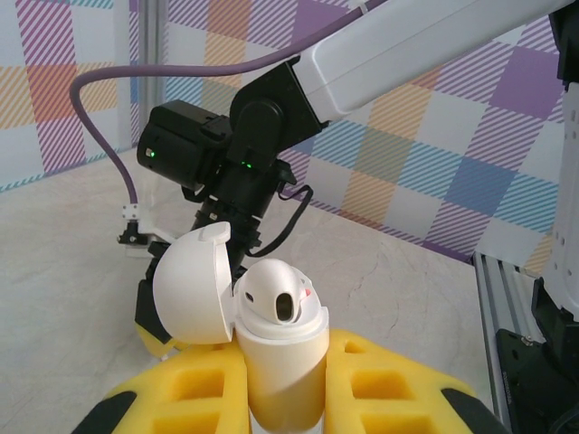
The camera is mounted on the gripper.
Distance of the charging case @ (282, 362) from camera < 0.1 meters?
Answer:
Yes.
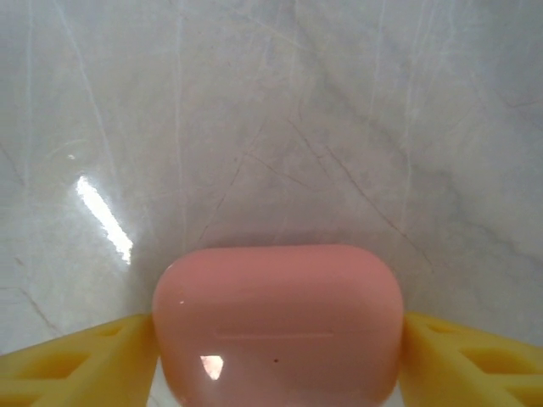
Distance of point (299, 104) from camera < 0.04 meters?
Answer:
No.
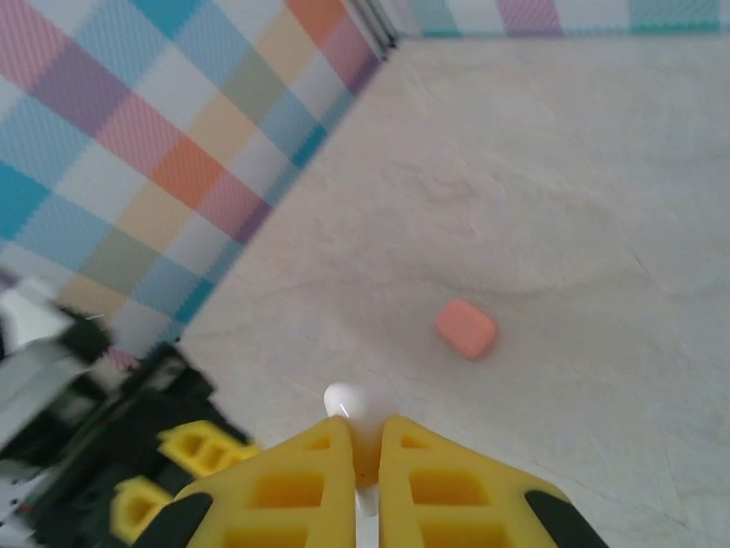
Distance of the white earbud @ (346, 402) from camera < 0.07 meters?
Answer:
No.
